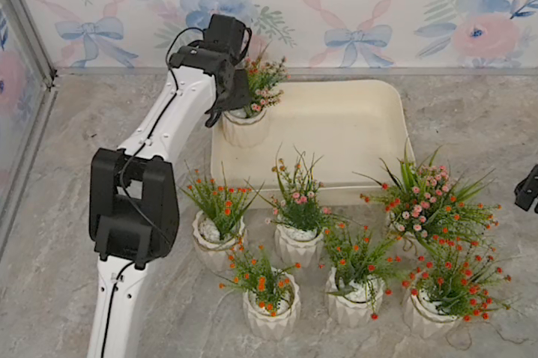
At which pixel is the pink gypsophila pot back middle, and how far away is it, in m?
(297, 213), 0.884 m
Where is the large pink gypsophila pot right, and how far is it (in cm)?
(423, 203), 85.1 cm
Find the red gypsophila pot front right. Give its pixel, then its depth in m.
(455, 281), 0.775 m
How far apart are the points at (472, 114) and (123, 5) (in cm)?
75.3
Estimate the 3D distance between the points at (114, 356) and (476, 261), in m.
0.495
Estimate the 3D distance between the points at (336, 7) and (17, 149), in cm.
72.2
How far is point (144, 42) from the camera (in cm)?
121.1
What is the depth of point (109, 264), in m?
0.657
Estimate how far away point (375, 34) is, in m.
1.196
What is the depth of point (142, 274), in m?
0.654
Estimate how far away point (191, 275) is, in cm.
93.8
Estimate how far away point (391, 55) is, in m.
1.245
